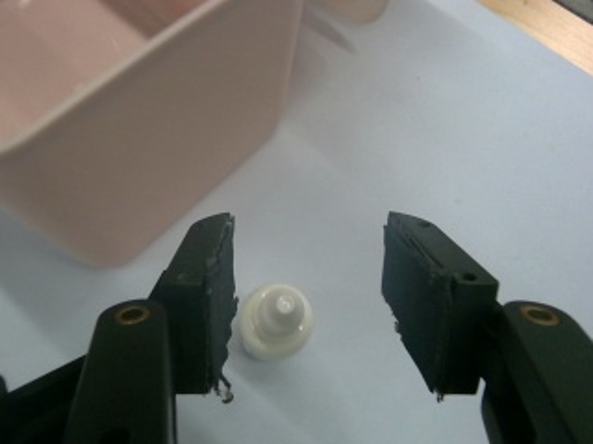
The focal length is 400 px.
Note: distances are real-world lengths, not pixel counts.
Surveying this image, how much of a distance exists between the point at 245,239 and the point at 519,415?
0.177 m

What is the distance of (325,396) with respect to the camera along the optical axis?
0.204 metres

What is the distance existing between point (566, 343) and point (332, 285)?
16.4cm

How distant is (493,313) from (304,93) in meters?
0.223

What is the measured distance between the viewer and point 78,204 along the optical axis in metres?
0.138

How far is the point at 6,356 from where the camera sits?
19.2 cm

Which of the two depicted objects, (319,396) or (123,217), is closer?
(123,217)

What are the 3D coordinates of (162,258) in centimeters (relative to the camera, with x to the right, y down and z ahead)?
(-7.4, 2.0, 21.8)

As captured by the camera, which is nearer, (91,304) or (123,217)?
(123,217)

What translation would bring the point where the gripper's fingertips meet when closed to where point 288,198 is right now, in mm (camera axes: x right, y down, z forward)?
(-8, -20, 127)

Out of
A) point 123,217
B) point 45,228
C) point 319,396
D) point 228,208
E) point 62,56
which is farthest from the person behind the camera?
point 62,56

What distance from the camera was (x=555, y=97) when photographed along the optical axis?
0.293 meters

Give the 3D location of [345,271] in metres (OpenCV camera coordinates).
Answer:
(0.027, 0.028, 0.228)

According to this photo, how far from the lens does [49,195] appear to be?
0.123m

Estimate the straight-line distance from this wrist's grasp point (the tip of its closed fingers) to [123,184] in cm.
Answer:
8.1

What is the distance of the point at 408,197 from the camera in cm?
25.0

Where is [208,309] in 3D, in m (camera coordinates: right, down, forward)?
(-0.016, 0.016, 0.072)

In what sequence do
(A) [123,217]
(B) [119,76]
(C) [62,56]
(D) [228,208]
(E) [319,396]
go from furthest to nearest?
(C) [62,56]
(D) [228,208]
(E) [319,396]
(A) [123,217]
(B) [119,76]

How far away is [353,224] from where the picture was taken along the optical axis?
239 mm

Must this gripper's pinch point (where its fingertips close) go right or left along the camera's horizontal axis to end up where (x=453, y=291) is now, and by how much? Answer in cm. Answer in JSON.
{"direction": "right", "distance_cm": 2.5}

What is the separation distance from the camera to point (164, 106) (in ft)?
0.446

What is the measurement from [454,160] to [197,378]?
235 millimetres

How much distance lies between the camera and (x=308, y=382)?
0.205 meters

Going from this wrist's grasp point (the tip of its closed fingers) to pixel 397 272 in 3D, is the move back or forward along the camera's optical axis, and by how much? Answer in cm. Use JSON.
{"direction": "back", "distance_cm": 2.0}

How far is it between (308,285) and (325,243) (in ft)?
0.088

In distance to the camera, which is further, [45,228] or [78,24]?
[78,24]

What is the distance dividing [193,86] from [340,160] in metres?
0.129
